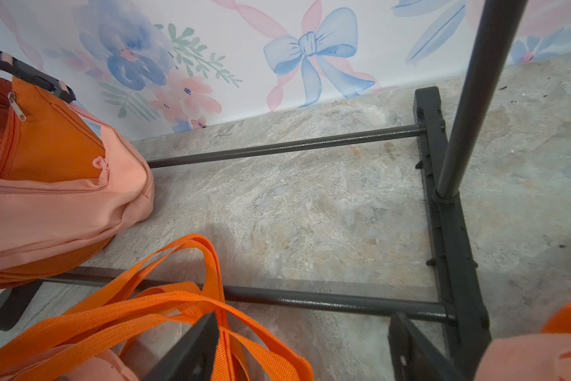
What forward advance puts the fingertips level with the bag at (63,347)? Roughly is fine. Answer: Approx. 6 cm.
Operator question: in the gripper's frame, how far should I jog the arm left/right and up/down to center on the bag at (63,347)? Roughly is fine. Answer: You'd move 21 cm left and 11 cm down.
